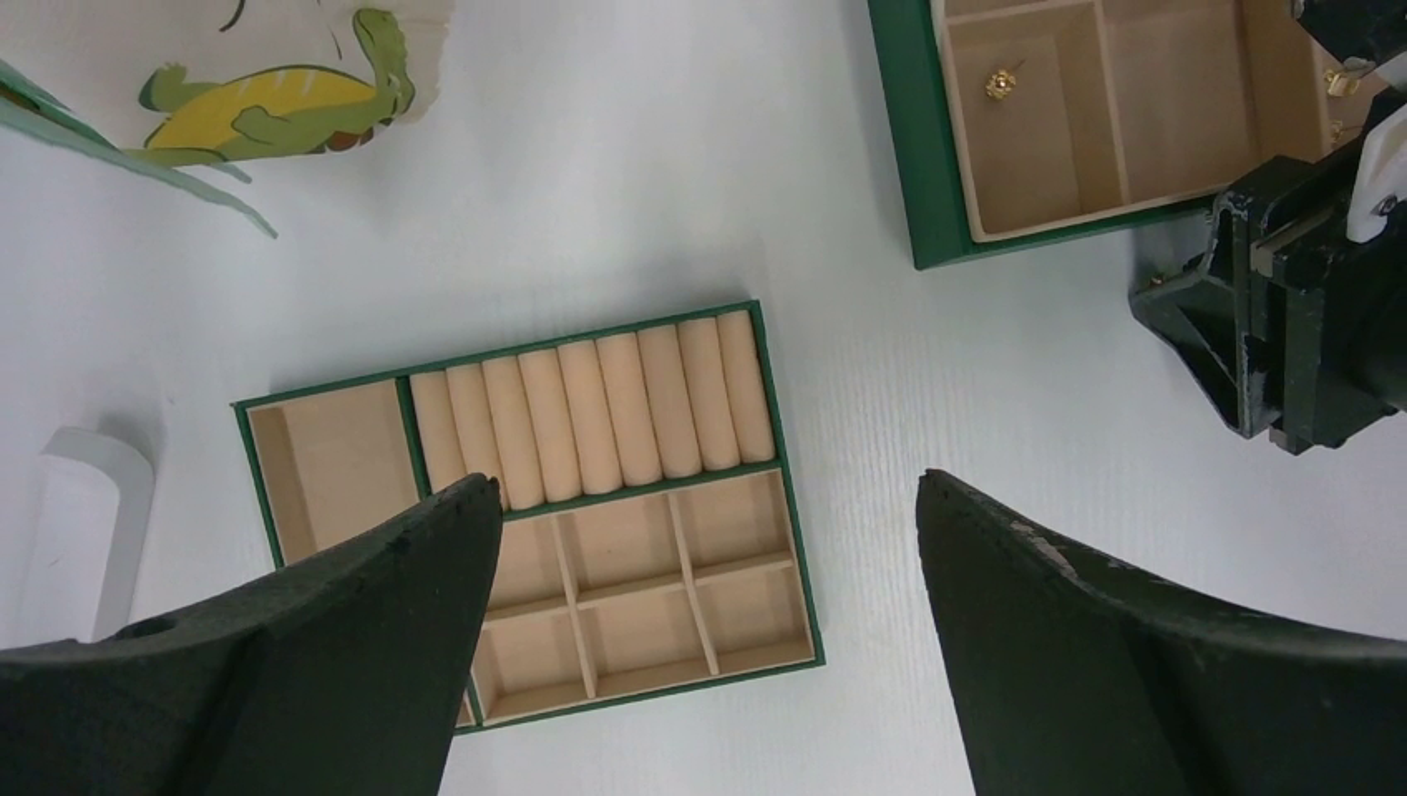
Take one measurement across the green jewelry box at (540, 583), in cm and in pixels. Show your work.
Real size ≈ 15.4 cm
Edges: (496, 351), (565, 714)
Size in pixels = √((565 − 496)² + (714 − 351)²) = 369 px
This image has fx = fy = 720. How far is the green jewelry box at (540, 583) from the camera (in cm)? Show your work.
Distance = focal length × real size ÷ size in pixels = 720 × 15.4 ÷ 369 = 30.0 cm
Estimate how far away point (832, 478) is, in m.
0.315
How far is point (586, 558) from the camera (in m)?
0.310
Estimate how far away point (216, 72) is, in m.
0.137
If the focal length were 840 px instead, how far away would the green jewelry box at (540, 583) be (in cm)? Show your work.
Distance = focal length × real size ÷ size in pixels = 840 × 15.4 ÷ 369 = 35.1 cm
